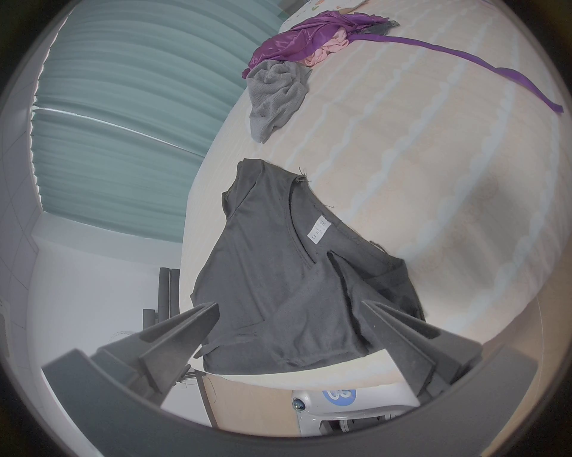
Depth to pixel x=363, y=280, please. Reply in plain English.
I'd say 131 mm.

From where the camera sits, does pixel x=326, y=151 lie nearer than pixel x=174, y=156? Yes or no?
Yes

Find the distance between pixel x=363, y=280 and pixel x=143, y=250. Reply in plain English.
Around 2909 mm, point to point.

Quick one: how much further out is pixel x=247, y=153 than pixel x=272, y=214? Reply in plain English.
Something like 160 mm.

how far between pixel x=326, y=151 and pixel x=174, y=156
Reply in plain English.
It comes to 1779 mm.

How far does the camera sit from pixel x=406, y=184? Reply in plain English.
Approximately 125 mm.

